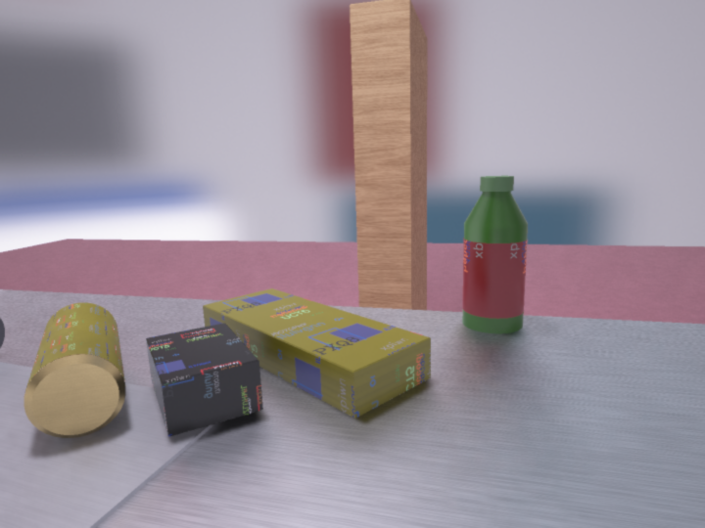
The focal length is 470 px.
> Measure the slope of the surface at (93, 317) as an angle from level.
~26°
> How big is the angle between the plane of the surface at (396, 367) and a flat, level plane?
~90°
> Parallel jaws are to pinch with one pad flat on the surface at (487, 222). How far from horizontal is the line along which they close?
~29°
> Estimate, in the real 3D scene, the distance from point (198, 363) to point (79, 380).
~6.7 centimetres
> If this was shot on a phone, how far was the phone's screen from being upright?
~13°
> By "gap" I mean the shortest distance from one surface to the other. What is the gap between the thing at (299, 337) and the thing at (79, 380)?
~7.4 centimetres
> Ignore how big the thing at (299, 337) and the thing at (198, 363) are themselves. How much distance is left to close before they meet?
~1.6 centimetres
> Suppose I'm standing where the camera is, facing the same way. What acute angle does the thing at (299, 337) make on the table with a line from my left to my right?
~47°
